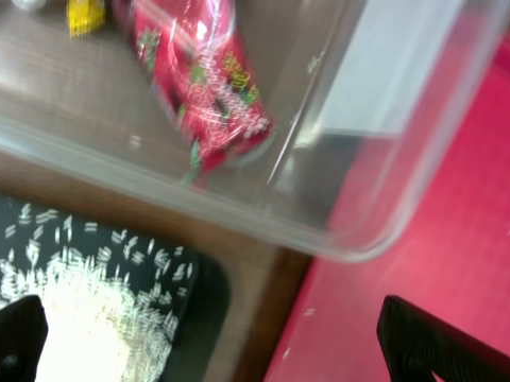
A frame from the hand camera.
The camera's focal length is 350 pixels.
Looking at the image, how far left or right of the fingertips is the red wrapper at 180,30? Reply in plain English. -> I need to move sideways to line up with the red wrapper at 180,30, and the move is 1.6 cm left.
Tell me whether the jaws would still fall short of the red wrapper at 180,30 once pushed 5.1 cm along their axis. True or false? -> true
